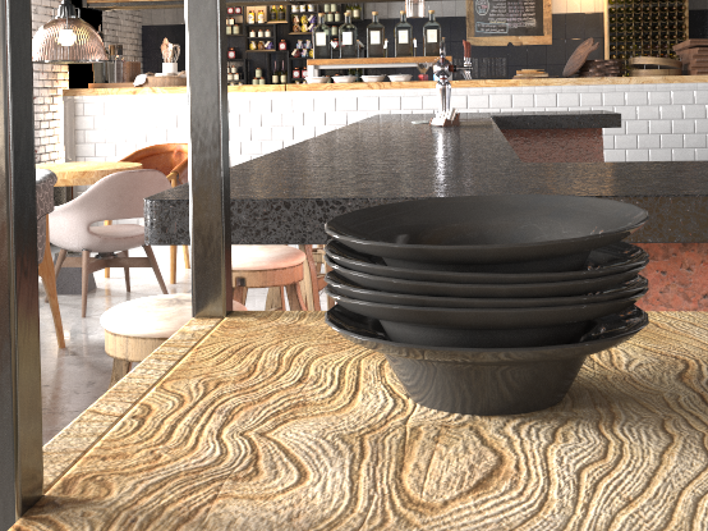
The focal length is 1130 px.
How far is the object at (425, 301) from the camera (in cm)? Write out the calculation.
Endpoints: (324, 288), (644, 293)
True span: about 25.9 cm
Apparent span = sqrt((644 - 324)^2 + (293 - 288)^2) = 320 px
Depth = focal length * true span / apparent span = 1130 * 25.9 / 320 = 91.5 cm
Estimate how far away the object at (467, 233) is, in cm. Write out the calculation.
Endpoints: (326, 227), (638, 227)
True span: about 25.2 cm
Apparent span = 638 - 326 = 312 px
Depth = focal length * true span / apparent span = 1130 * 25.2 / 312 = 91.3 cm
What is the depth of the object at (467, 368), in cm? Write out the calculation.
Endpoints: (326, 320), (648, 322)
True span: about 26.1 cm
Apparent span = sqrt((648 - 326)^2 + (322 - 320)^2) = 322 px
Depth = focal length * true span / apparent span = 1130 * 26.1 / 322 = 91.6 cm
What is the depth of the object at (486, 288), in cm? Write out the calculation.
Endpoints: (327, 284), (638, 276)
True span: about 25.2 cm
Apparent span = sqrt((638 - 327)^2 + (284 - 276)^2) = 311 px
Depth = focal length * true span / apparent span = 1130 * 25.2 / 311 = 91.6 cm
